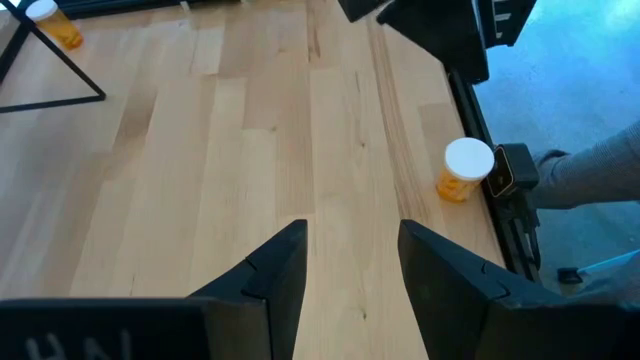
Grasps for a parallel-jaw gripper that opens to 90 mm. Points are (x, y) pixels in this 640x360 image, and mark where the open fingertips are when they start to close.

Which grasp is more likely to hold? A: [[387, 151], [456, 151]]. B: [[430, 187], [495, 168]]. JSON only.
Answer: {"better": "B", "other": "finger_hits_object"}

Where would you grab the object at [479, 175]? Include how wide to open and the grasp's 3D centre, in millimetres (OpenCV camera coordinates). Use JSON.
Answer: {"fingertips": [[431, 158], [492, 187]], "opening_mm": 67, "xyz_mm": [144, -11, 338]}

